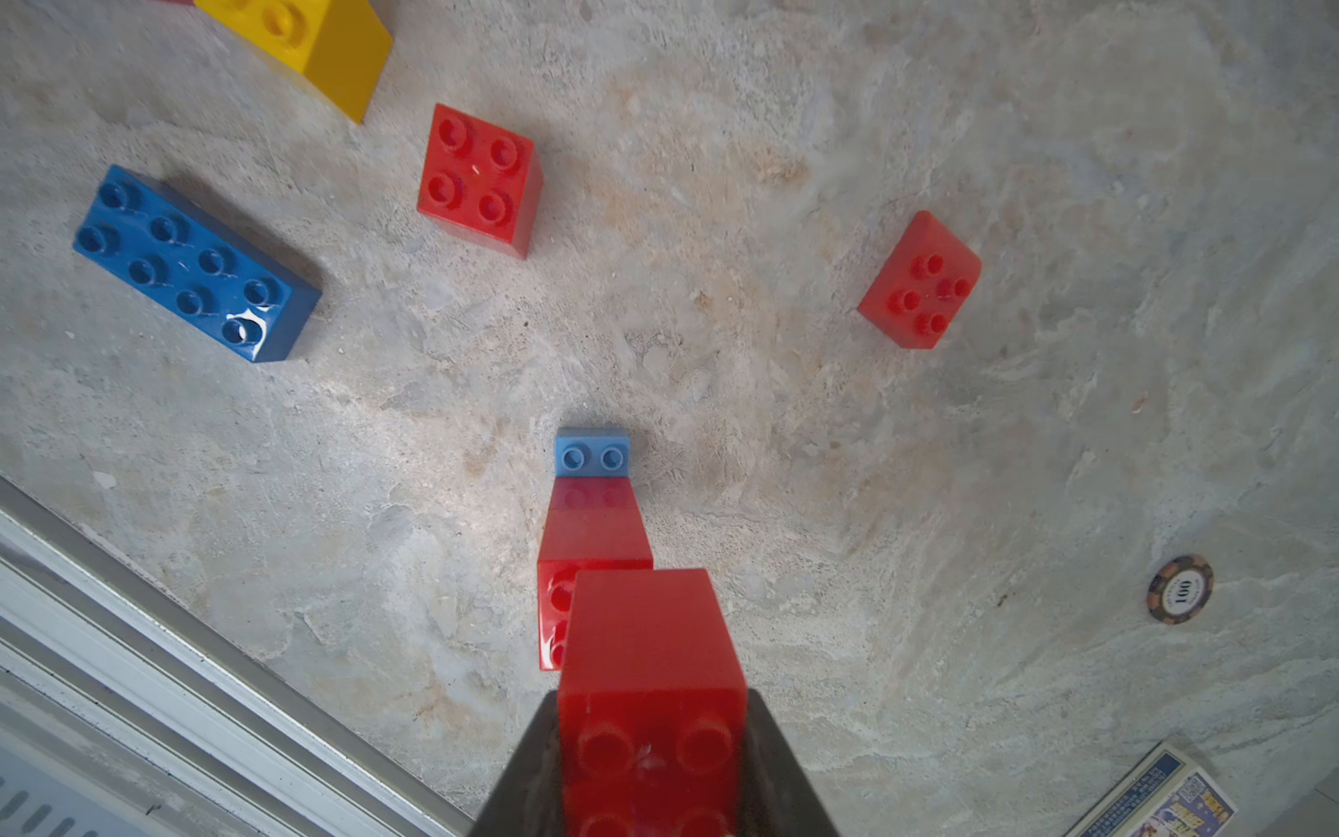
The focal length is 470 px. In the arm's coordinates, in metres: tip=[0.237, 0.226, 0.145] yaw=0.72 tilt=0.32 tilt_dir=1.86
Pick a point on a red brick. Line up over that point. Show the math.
Red brick: pixel (652, 652)
Going straight down, the gripper lands at: (653, 708)
Gap right in the picture ≈ 0.000 m
Gap up in the picture ≈ 0.016 m
Picture right, in the arm's axes = (cos(yaw), sin(yaw)) = (cos(0.72), sin(0.72)) = (0.752, 0.659)
Picture up, in the arm's axes = (-sin(yaw), cos(yaw)) = (-0.659, 0.752)
Move = gap right · picture right + gap up · picture up = 0.000 · (0.752, 0.659) + 0.016 · (-0.659, 0.752) = (-0.011, 0.012) m
Target = tip + move = (0.237, 0.226) + (-0.011, 0.012) = (0.226, 0.238) m
Length of the move = √((-0.011)² + 0.012²) = 0.016 m
Lined up already (within 0.02 m)? 0.016 < 0.02, so yes
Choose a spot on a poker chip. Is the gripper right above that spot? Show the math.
Poker chip: pixel (1179, 589)
Going straight down, the gripper lands at: (653, 708)
Gap right in the picture ≈ 0.336 m
Gap up in the picture ≈ -0.062 m (measured parallel to the ground, though from here the point appears above the landing spot)
Picture right, in the arm's axes = (cos(yaw), sin(yaw)) = (cos(0.72), sin(0.72)) = (0.752, 0.659)
Picture up, in the arm's axes = (-sin(yaw), cos(yaw)) = (-0.659, 0.752)
Move = gap right · picture right + gap up · picture up = 0.336 · (0.752, 0.659) + (-0.062) · (-0.659, 0.752) = (0.294, 0.175) m
Target = tip + move = (0.237, 0.226) + (0.294, 0.175) = (0.531, 0.401) m
Length of the move = √(0.294² + 0.175²) = 0.342 m
Lined up (within 0.02 m)? 0.342 ≥ 0.02, so no
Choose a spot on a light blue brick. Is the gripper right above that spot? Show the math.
Light blue brick: pixel (592, 449)
Going straight down, the gripper lands at: (653, 708)
Gap right in the picture ≈ -0.010 m
Gap up in the picture ≈ 0.028 m
Picture right, in the arm's axes = (cos(yaw), sin(yaw)) = (cos(0.72), sin(0.72)) = (0.752, 0.659)
Picture up, in the arm's axes = (-sin(yaw), cos(yaw)) = (-0.659, 0.752)
Move = gap right · picture right + gap up · picture up = -0.010 · (0.752, 0.659) + 0.028 · (-0.659, 0.752) = (-0.026, 0.014) m
Target = tip + move = (0.237, 0.226) + (-0.026, 0.014) = (0.211, 0.240) m
Length of the move = √((-0.026)² + 0.014²) = 0.030 m
Lined up (within 0.02 m)? 0.030 ≥ 0.02, so no
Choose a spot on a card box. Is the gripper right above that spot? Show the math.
Card box: pixel (1152, 805)
Going straight down, the gripper lands at: (653, 708)
Gap right in the picture ≈ 0.335 m
Gap up in the picture ≈ -0.193 m
Picture right, in the arm's axes = (cos(yaw), sin(yaw)) = (cos(0.72), sin(0.72)) = (0.752, 0.659)
Picture up, in the arm's axes = (-sin(yaw), cos(yaw)) = (-0.659, 0.752)
Move = gap right · picture right + gap up · picture up = 0.335 · (0.752, 0.659) + (-0.193) · (-0.659, 0.752) = (0.379, 0.076) m
Target = tip + move = (0.237, 0.226) + (0.379, 0.076) = (0.616, 0.302) m
Length of the move = √(0.379² + 0.076²) = 0.387 m
Lined up (within 0.02 m)? 0.387 ≥ 0.02, so no
